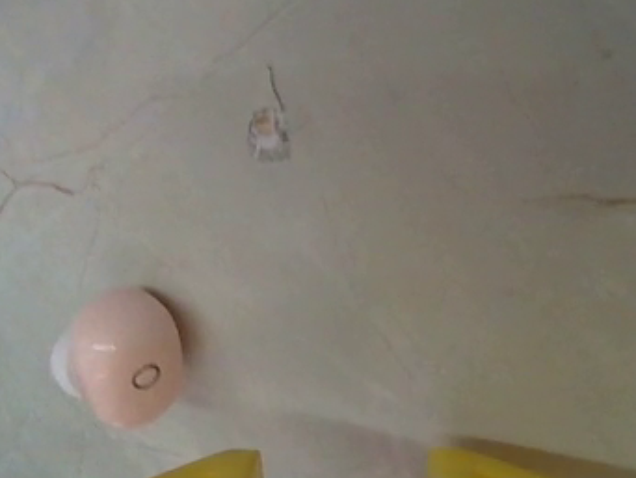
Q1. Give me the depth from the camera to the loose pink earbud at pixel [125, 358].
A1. 4.0 inches

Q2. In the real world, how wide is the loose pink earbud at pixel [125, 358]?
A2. 0.7 inches

